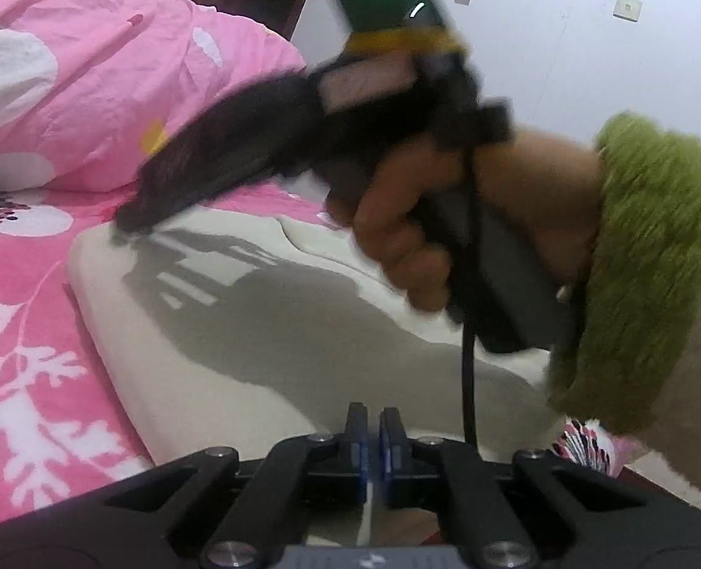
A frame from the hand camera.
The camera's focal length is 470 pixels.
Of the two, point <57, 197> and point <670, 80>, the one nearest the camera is point <57, 197>.
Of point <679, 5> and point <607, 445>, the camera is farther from point <679, 5>.
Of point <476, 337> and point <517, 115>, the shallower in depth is point <476, 337>.
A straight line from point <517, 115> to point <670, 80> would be 51.2cm long.
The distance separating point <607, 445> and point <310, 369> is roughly 27.6cm.
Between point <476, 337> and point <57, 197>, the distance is 44.9cm.
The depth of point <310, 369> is 18.4cm.
